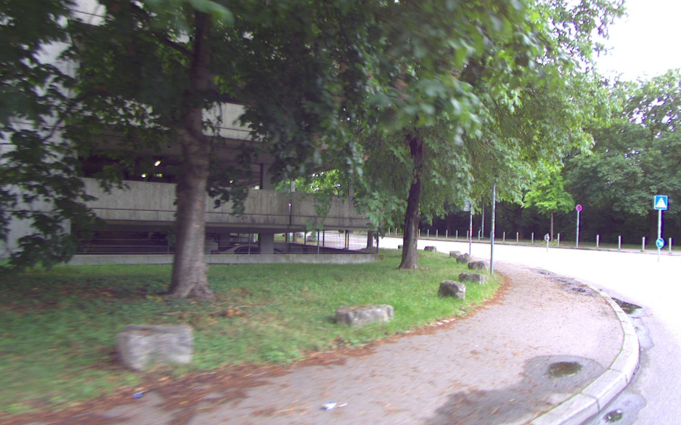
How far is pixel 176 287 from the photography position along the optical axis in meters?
6.67

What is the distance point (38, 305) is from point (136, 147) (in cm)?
465

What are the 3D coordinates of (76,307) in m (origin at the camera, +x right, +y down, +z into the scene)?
(-3.52, 1.22, 5.98)

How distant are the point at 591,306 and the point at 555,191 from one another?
28.3 metres

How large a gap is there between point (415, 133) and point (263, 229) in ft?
32.7

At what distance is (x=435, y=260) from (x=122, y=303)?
505 inches

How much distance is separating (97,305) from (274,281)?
3504mm

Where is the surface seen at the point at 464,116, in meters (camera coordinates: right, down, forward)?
(0.86, -0.64, 3.13)

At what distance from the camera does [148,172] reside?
9.75 metres

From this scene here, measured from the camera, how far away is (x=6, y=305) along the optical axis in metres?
6.11

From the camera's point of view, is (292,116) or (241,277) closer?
(292,116)

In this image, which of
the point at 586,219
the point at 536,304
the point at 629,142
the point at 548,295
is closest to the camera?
the point at 536,304

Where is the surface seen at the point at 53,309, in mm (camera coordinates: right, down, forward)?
(-3721, 1215, 5832)

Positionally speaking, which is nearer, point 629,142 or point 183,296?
point 183,296

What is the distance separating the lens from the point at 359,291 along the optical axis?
8.14 metres

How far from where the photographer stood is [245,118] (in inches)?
236

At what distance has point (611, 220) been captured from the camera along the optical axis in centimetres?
4227

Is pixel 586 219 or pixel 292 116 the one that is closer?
pixel 292 116

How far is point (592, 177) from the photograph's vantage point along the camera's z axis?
3343 centimetres

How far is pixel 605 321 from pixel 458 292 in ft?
97.5

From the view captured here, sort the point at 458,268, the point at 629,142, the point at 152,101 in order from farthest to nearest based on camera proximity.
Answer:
1. the point at 629,142
2. the point at 458,268
3. the point at 152,101

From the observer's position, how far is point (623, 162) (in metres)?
31.1

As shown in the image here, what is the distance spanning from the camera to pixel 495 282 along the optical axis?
10.2 metres
